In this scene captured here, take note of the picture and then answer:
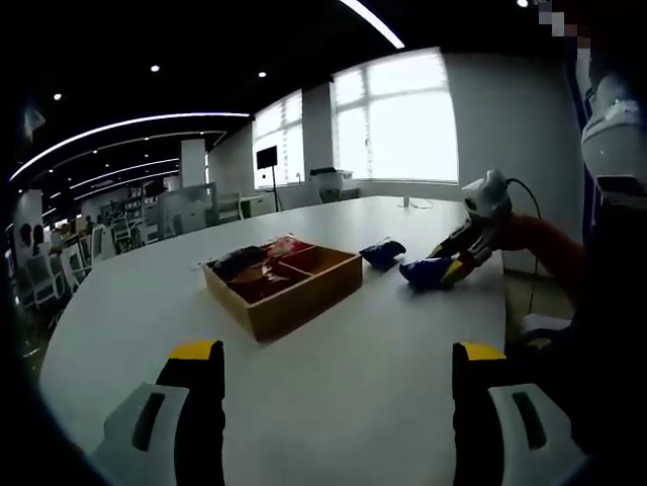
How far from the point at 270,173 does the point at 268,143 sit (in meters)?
0.675

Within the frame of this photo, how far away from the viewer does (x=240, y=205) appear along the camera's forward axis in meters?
3.057

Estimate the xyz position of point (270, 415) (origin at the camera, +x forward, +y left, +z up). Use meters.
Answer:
(0.124, 0.052, -0.136)

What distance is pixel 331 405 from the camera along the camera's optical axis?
0.137 meters

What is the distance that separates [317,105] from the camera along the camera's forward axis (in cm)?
278.3

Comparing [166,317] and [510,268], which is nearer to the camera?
[166,317]

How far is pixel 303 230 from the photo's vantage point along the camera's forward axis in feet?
2.438

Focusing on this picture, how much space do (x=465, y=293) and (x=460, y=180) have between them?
213.3 cm

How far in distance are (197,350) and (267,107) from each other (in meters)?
4.686

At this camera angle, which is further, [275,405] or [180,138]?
[180,138]

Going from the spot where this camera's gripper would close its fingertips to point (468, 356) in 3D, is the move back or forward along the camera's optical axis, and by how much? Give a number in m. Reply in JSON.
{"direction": "back", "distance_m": 0.051}

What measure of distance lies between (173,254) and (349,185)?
2.318m

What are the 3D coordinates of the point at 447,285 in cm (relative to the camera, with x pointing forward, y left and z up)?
(30.7, -18.3, -6.3)

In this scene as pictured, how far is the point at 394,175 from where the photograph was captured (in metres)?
2.446

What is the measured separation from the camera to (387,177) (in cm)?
251.6

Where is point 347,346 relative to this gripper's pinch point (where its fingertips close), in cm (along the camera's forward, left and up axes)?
(8.3, -1.6, -5.6)

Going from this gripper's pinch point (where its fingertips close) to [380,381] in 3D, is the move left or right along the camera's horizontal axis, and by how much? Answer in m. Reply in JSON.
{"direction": "right", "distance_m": 0.044}

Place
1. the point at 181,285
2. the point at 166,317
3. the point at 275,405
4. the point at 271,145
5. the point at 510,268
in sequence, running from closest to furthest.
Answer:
the point at 275,405 < the point at 166,317 < the point at 181,285 < the point at 510,268 < the point at 271,145

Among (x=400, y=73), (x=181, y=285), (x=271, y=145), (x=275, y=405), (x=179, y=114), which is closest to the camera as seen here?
(x=275, y=405)

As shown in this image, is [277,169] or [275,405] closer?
[275,405]

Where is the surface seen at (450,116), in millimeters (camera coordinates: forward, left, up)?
(1756, -1272, 1420)

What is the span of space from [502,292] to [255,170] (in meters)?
4.777

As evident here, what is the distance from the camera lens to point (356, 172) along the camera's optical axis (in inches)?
109.70

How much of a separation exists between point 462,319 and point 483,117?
7.694 feet

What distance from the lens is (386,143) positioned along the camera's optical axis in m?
2.371

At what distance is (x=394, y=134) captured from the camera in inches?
89.06

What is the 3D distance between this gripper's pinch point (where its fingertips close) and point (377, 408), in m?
0.087
